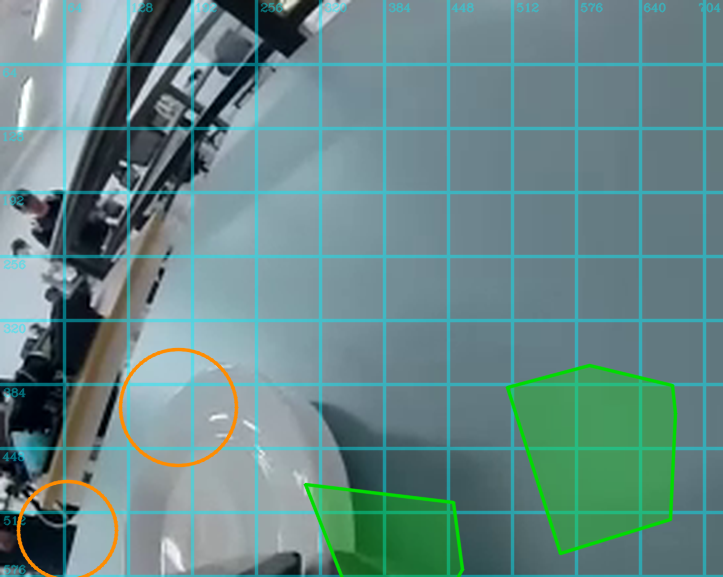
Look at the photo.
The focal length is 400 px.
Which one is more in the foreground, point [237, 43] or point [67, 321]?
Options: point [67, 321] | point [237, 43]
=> point [67, 321]
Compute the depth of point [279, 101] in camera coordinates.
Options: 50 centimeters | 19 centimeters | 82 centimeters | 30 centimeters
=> 50 centimeters
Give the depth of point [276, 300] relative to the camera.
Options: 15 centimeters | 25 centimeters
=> 25 centimeters
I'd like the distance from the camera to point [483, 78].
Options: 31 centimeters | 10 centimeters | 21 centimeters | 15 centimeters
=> 21 centimeters
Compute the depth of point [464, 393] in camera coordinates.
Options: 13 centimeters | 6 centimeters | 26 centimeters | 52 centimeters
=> 13 centimeters
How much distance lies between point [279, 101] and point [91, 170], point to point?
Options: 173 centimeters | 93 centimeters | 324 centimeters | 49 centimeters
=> 93 centimeters
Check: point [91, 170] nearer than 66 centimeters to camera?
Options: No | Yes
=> No
